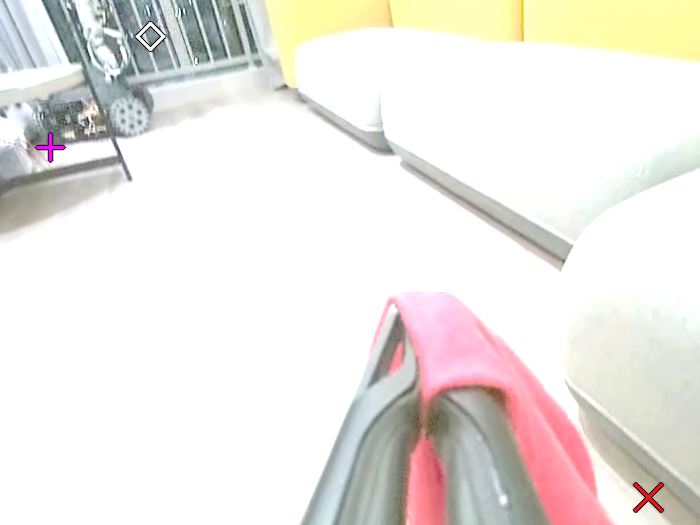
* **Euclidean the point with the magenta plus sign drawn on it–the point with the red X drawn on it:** 3.43 meters
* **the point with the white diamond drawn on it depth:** 3.63 meters
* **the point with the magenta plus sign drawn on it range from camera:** 3.10 meters
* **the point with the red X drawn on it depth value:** 0.59 meters
